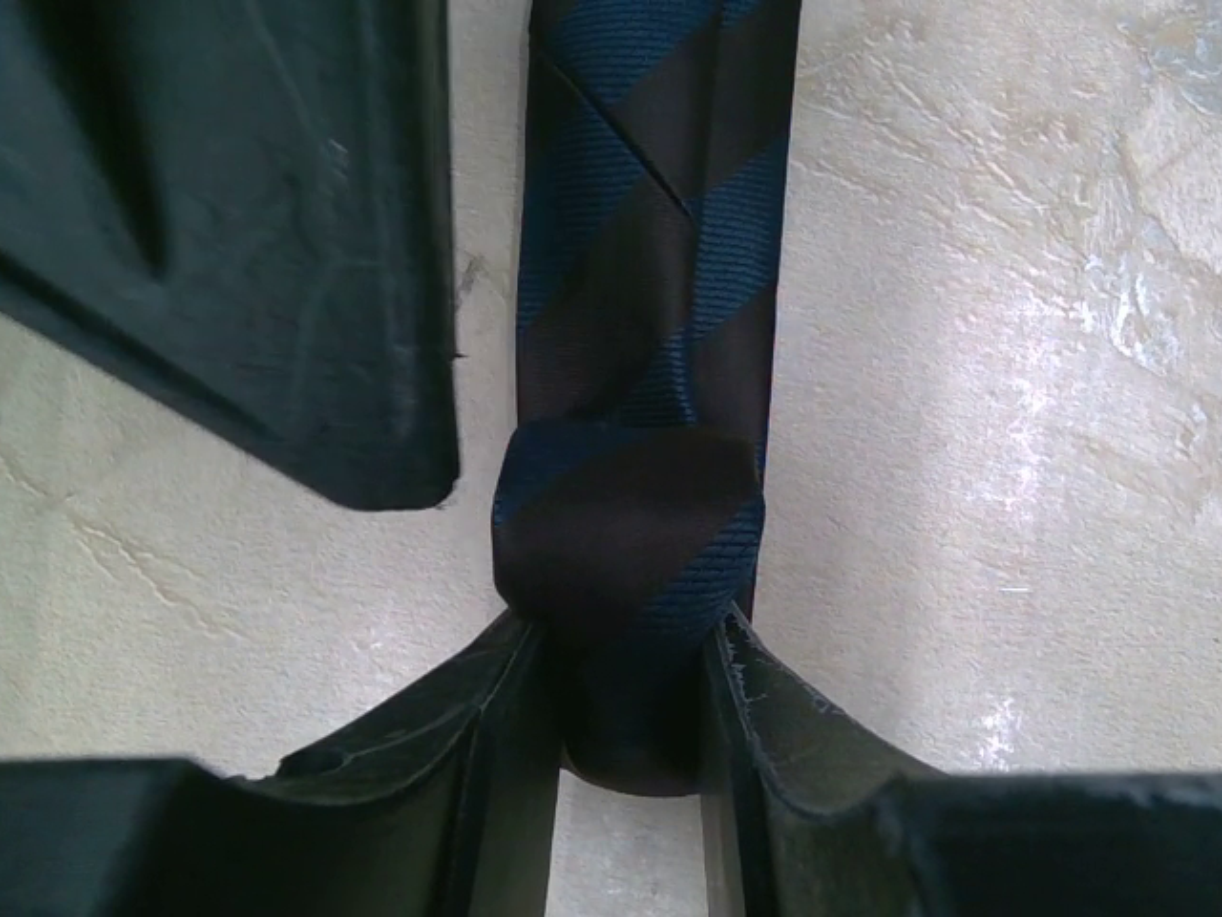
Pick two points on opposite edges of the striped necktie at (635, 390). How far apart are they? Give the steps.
True span ~ 4.5 cm
Edges: (517, 382), (769, 400)
Span in the image = sqrt((769 - 517)**2 + (400 - 382)**2) = 253 px
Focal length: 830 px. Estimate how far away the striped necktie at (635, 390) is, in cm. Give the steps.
Depth = focal length * true span / span in the image = 830 * 4.5 / 253 = 14.8 cm
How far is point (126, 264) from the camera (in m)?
0.066
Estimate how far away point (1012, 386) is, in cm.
15.4
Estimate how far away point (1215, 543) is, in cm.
15.3
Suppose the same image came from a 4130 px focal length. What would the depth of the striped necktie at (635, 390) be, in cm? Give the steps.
Depth = focal length * true span / span in the image = 4130 * 4.5 / 253 = 73.5 cm
